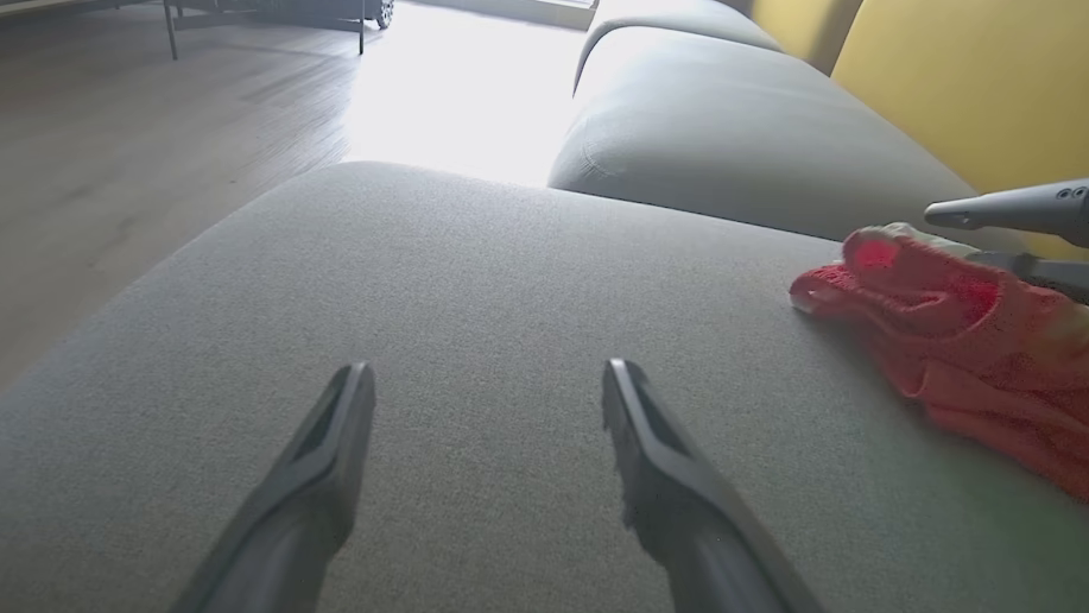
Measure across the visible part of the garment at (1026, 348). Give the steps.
Real span ~ 8.5 cm
Opposite edges: (978, 442), (1056, 291)
Apparent span = sqrt((1056 - 978)**2 + (442 - 291)**2) = 170 px
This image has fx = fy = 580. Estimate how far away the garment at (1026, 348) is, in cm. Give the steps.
Distance from the camera = focal length * real span / apparent span = 580 * 8.5 / 170 = 29.0 cm
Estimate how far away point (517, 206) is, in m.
0.472
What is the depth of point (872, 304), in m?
0.336
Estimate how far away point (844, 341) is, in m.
0.349
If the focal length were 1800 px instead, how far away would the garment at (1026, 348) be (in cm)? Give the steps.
Distance from the camera = focal length * real span / apparent span = 1800 * 8.5 / 170 = 90.0 cm
